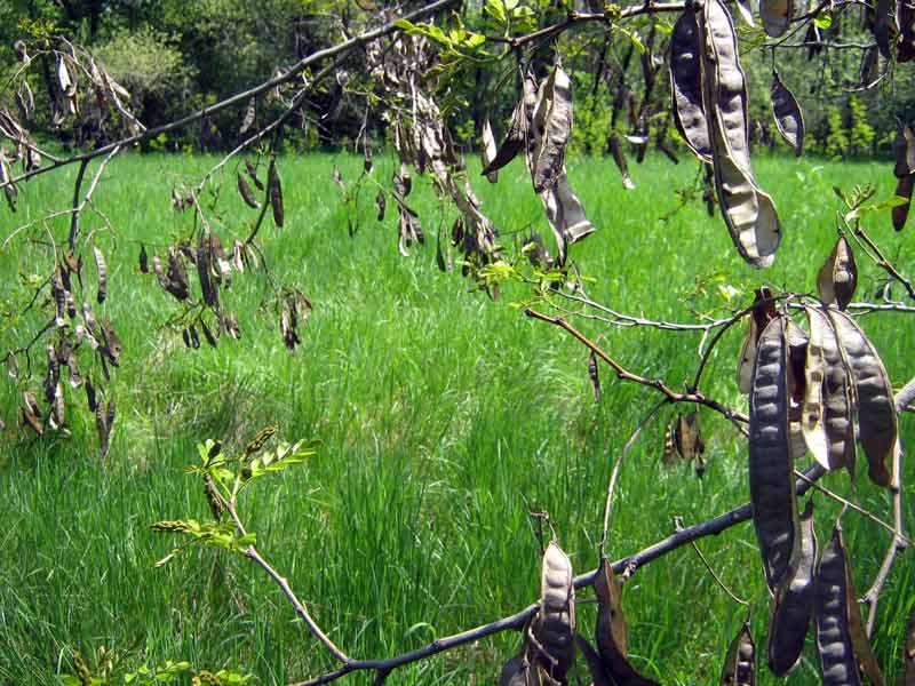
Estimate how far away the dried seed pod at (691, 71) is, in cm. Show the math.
Edges: (688, 0), (704, 161)
True size ≈ 6.2 cm
Size in pixels = √((704 − 688)² + (161 − 0)²) = 162 px
Focal length ≈ 2480 px
Distance from the camera = focal length × true size ÷ size in pixels = 2480 × 6.2 ÷ 162 = 94.9 cm
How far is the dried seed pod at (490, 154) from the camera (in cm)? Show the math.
Edges: (487, 118), (491, 183)
True size ≈ 3.0 cm
Size in pixels = √((491 − 487)² + (183 − 118)²) = 65 px
Distance from the camera = focal length × true size ÷ size in pixels = 2480 × 3.0 ÷ 65 = 114.5 cm
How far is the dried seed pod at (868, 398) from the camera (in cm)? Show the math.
Edges: (845, 312), (889, 487)
True size ≈ 6.7 cm
Size in pixels = √((889 − 845)² + (487 − 312)²) = 180 px
Distance from the camera = focal length × true size ÷ size in pixels = 2480 × 6.7 ÷ 180 = 92.3 cm
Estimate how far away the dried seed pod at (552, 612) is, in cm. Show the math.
Edges: (557, 544), (552, 677)
True size ≈ 5.5 cm
Size in pixels = √((557 − 552)² + (677 − 544)²) = 133 px
Distance from the camera = focal length × true size ÷ size in pixels = 2480 × 5.5 ÷ 133 = 102.6 cm
